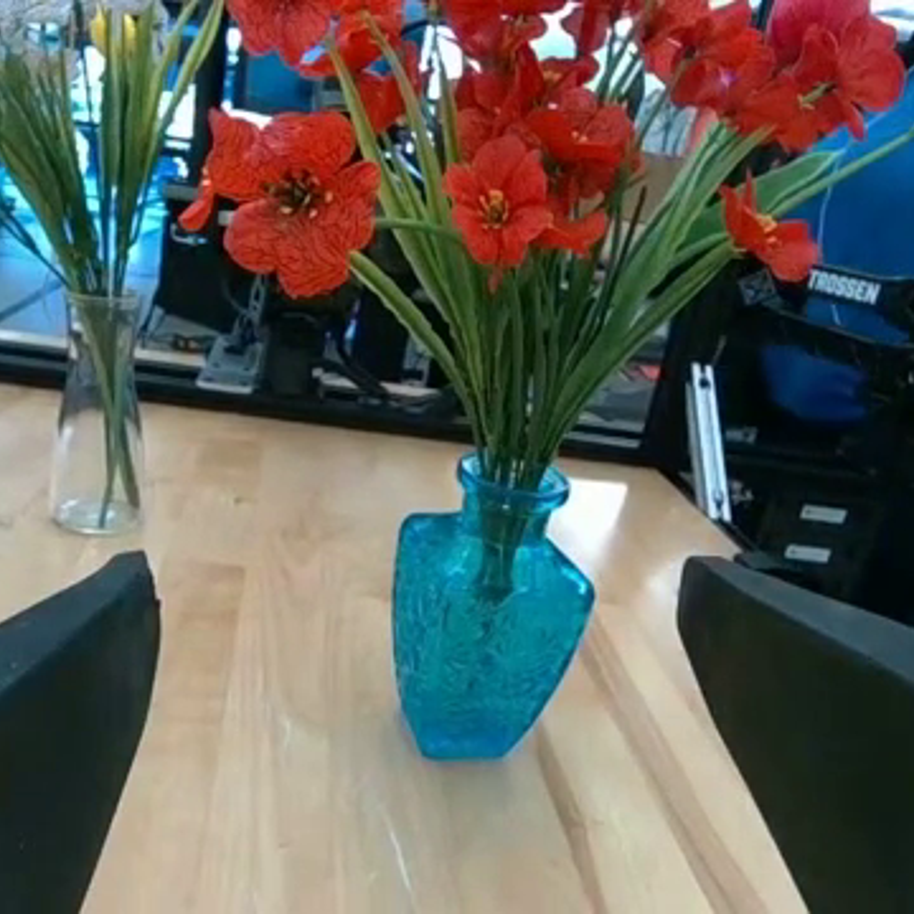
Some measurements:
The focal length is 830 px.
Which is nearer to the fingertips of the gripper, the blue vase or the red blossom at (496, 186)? the red blossom
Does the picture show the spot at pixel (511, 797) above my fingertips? no
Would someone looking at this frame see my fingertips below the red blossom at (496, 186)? yes
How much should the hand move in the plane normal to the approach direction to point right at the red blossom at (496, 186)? right: 0.031 m, up: 0.050 m
